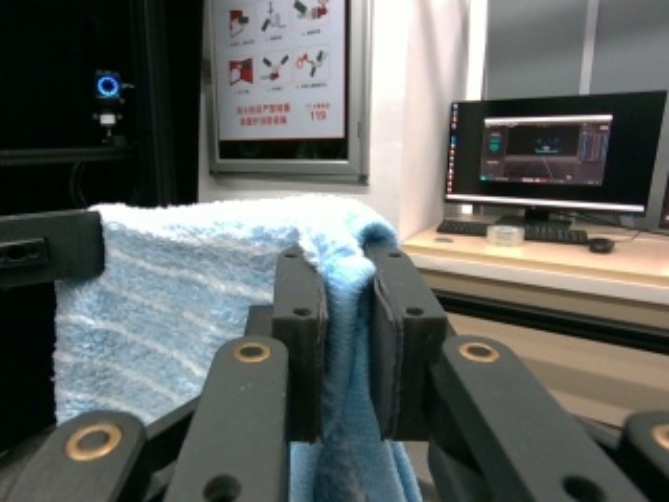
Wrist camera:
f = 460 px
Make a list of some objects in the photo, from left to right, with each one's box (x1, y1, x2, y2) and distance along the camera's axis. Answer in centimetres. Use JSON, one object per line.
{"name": "framed wall poster", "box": [205, 0, 370, 182], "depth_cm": 143.3}
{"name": "black keyboard", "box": [437, 220, 590, 245], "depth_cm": 136.0}
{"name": "black computer monitor", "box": [445, 90, 667, 224], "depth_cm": 147.4}
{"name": "black computer mouse", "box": [587, 238, 615, 253], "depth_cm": 123.7}

